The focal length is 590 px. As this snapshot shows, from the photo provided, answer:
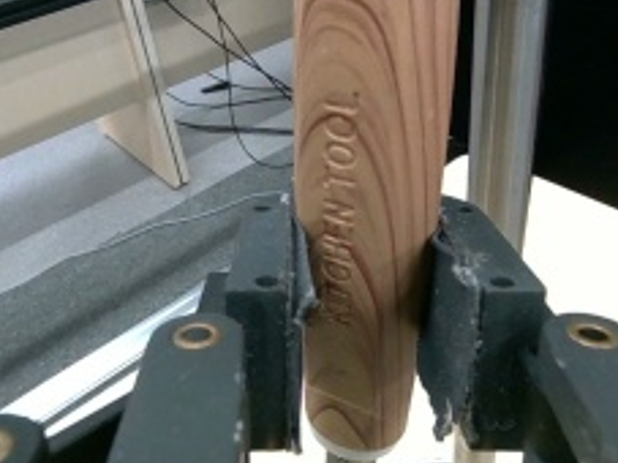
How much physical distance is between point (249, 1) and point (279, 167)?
551 millimetres

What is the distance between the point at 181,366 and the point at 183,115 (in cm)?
241.4

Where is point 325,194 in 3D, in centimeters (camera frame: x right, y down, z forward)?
(0.3, -0.6, 9.1)

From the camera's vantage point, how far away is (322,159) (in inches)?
3.53

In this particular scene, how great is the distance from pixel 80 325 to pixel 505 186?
1529 mm

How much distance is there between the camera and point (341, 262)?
0.308ft

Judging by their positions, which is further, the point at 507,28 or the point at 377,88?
the point at 507,28

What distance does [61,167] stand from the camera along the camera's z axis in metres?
2.156

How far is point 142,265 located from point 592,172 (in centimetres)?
119.9

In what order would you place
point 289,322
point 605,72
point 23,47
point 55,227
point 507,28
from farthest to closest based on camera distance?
point 55,227
point 23,47
point 605,72
point 507,28
point 289,322

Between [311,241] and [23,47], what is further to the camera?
[23,47]

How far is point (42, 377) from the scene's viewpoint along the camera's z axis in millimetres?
1404

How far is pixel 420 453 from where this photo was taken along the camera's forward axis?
42.8 centimetres

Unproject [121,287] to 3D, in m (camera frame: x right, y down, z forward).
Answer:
(-0.514, 0.151, 1.629)

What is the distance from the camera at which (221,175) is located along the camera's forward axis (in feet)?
6.635

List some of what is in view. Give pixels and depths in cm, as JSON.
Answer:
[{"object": "handle", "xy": [371, 145], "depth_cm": 8.7}]

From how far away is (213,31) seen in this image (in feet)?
5.882

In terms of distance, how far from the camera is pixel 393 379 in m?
0.104
